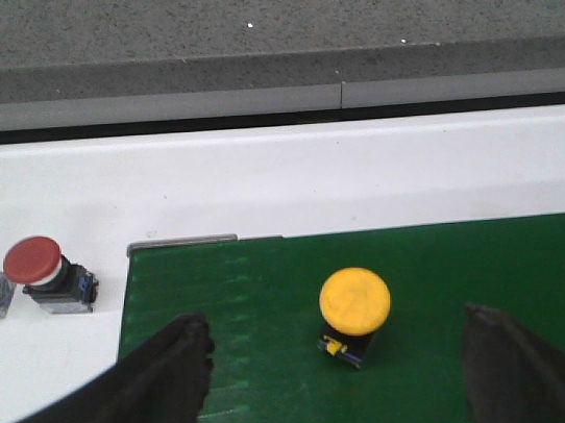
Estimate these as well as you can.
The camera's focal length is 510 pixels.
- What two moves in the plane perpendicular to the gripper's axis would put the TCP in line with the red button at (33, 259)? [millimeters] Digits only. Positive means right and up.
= (-208, -76)
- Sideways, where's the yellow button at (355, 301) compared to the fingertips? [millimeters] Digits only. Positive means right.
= 15
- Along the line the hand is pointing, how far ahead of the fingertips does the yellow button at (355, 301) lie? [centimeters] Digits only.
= 16.2
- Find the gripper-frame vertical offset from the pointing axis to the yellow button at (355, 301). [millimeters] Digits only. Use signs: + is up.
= -69
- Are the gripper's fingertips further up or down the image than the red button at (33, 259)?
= down
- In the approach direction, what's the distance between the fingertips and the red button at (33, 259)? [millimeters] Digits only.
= 239
